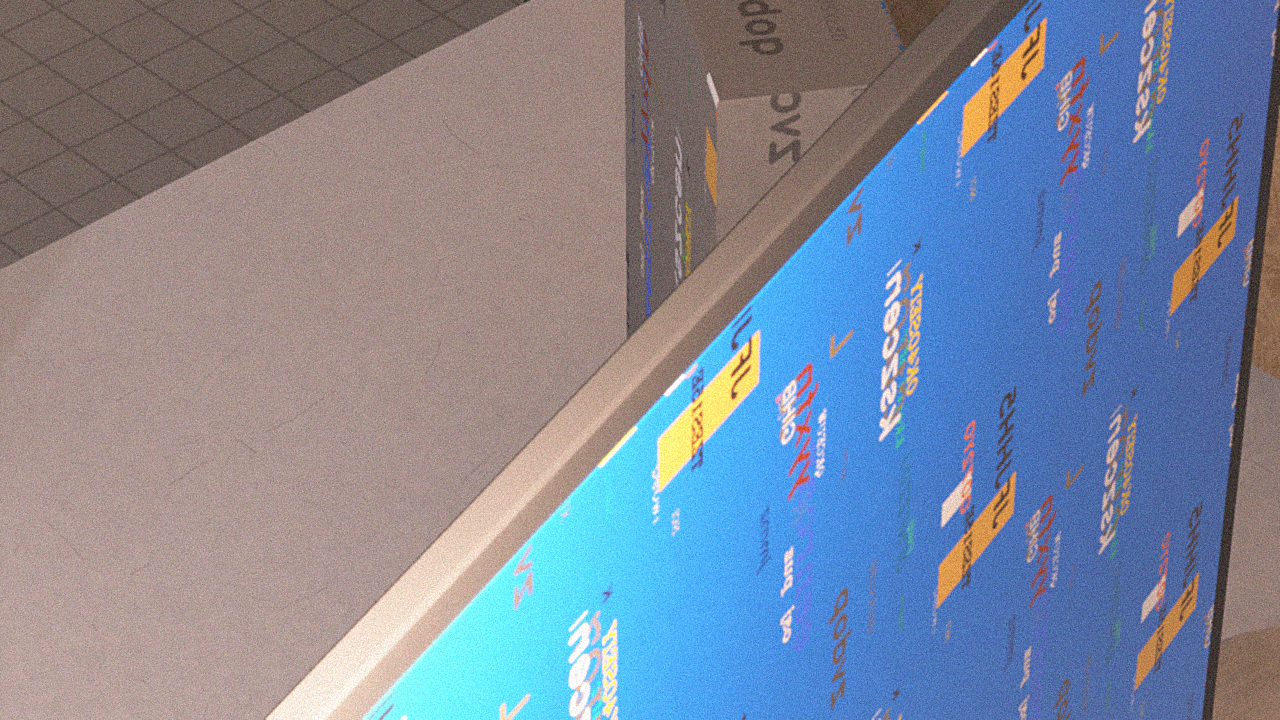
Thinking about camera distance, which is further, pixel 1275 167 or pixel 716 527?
pixel 1275 167

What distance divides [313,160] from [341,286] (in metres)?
0.08

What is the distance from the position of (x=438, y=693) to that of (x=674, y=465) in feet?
0.25

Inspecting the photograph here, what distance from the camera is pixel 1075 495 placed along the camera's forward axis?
3.038 ft

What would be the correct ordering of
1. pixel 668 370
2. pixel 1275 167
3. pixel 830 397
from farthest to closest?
1. pixel 1275 167
2. pixel 830 397
3. pixel 668 370

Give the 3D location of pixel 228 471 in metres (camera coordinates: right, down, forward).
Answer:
(-0.138, 0.037, 1.416)

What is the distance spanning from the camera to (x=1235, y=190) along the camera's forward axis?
0.96 metres

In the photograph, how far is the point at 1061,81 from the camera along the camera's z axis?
83.3 centimetres

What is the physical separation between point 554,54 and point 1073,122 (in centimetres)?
77.6

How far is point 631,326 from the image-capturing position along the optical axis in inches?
56.63

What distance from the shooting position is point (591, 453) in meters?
0.69

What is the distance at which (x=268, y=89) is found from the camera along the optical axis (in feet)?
10.40

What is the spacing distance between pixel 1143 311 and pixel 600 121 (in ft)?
2.18

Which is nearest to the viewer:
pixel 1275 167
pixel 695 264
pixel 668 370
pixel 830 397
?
pixel 668 370

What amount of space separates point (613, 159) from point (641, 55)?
21.3cm

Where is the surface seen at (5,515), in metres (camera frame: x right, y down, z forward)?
(-0.210, 0.051, 1.399)

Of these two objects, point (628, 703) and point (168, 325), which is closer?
point (628, 703)

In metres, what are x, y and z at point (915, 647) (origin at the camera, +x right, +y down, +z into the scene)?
(0.056, 0.059, 0.864)

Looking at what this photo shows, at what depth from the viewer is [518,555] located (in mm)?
679

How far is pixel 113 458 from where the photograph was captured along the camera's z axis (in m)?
1.42

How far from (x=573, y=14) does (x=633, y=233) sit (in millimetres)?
243

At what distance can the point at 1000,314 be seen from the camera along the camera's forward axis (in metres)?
0.84
